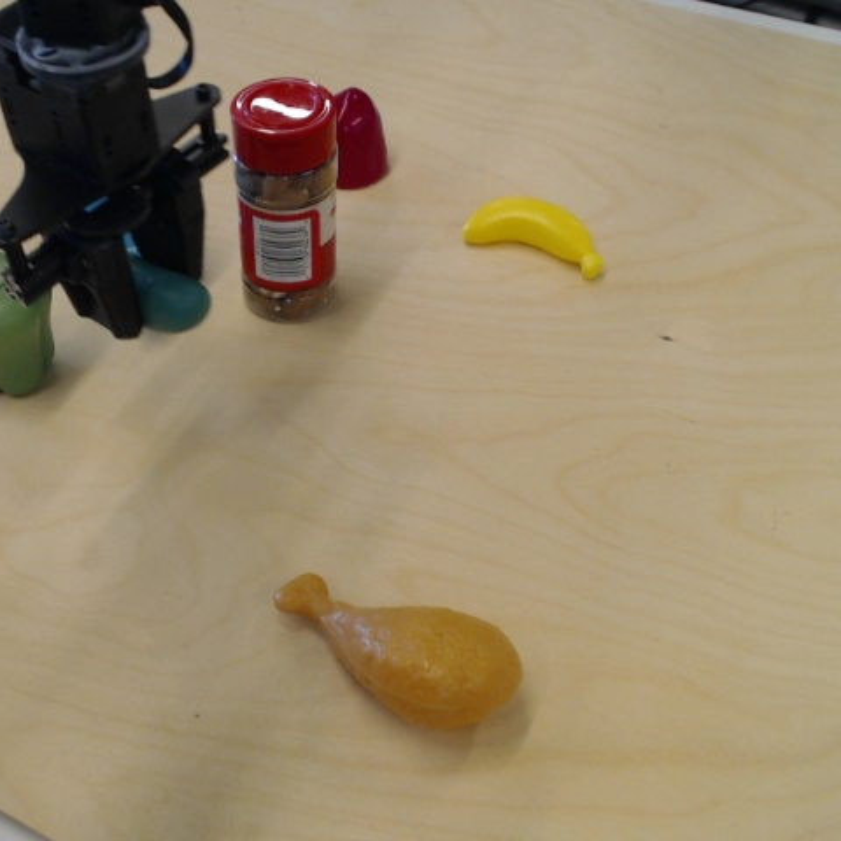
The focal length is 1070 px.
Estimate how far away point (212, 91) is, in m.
0.376
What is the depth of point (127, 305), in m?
0.378
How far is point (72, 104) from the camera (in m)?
0.323
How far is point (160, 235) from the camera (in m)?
0.398
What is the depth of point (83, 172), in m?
0.346
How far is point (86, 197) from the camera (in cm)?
34.3
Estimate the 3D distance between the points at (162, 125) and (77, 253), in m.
0.055
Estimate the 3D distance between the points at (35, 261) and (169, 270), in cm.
6.9
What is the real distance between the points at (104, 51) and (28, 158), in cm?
6.1
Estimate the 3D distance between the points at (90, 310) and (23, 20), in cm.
11.6
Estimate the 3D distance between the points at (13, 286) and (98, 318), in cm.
5.1
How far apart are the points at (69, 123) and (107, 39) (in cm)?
3.3
